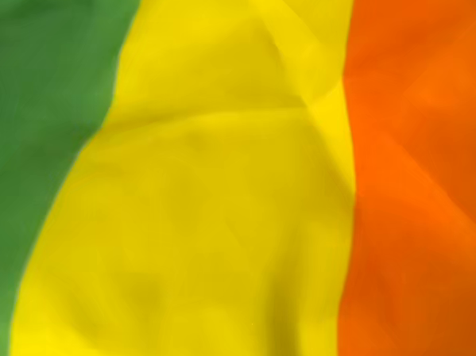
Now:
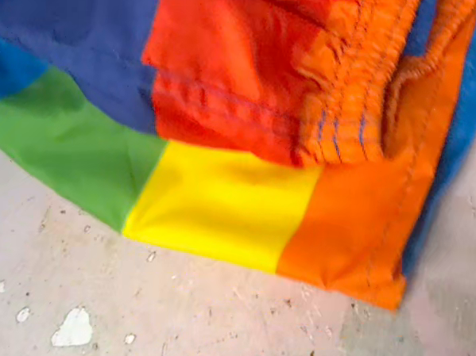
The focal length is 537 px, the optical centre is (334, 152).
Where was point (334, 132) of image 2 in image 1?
moved
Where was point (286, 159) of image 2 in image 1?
moved
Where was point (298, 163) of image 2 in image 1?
moved
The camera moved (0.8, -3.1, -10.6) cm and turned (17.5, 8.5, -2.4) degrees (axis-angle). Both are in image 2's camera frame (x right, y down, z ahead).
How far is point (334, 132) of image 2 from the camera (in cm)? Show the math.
Match in image 1: it moved, so can't triangulate
Estimated depth ~ 22.6 cm
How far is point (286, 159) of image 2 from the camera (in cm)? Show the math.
Match in image 1: it moved, so can't triangulate
Estimated depth ~ 23.3 cm
